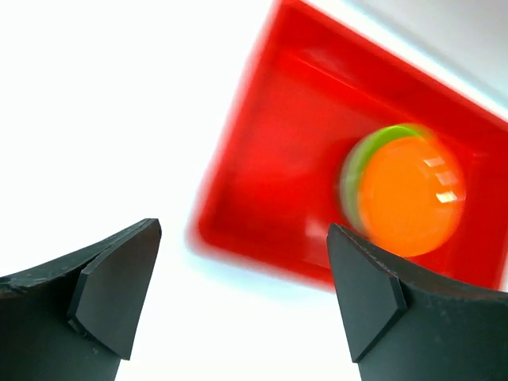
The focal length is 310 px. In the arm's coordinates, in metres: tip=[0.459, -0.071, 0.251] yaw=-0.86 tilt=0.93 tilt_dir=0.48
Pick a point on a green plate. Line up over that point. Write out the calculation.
Green plate: at (357, 160)
Where the gripper would land: (198, 212)
Error right in the picture: about 0.197 m
Error up in the picture: about 0.062 m
Picture right, in the arm's axes = (cos(yaw), sin(yaw)) = (cos(-0.86), sin(-0.86)) = (0.652, -0.758)
Picture up, in the arm's axes = (-sin(yaw), cos(yaw)) = (0.758, 0.652)
Move = error right * picture right + error up * picture up = 0.197 * (0.652, -0.758) + 0.062 * (0.758, 0.652) = (0.175, -0.109) m
New position = tip + move = (0.459, -0.071) + (0.175, -0.109) = (0.634, -0.180) m
Length of the move = sqrt(0.175^2 + (-0.109)^2) = 0.206 m
Lined up already (within 0.02 m)? 0.206 >= 0.02, so no
